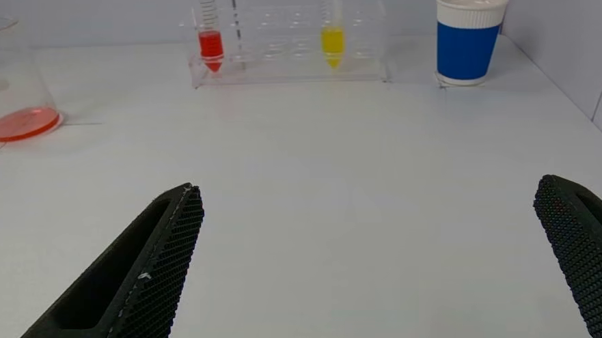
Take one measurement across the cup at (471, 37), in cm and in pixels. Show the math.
Physical size ≈ 6.3 cm
Edges: (437, 37), (496, 37)
Apparent size = 496 - 437 = 59 px
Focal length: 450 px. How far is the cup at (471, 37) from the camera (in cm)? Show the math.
Depth = focal length * physical size / apparent size = 450 * 6.3 / 59 = 48.1 cm
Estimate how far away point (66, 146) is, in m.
0.437
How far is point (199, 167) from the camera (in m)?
0.400
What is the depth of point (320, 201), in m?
0.354
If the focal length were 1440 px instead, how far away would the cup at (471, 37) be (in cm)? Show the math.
Depth = focal length * physical size / apparent size = 1440 * 6.3 / 59 = 153.8 cm
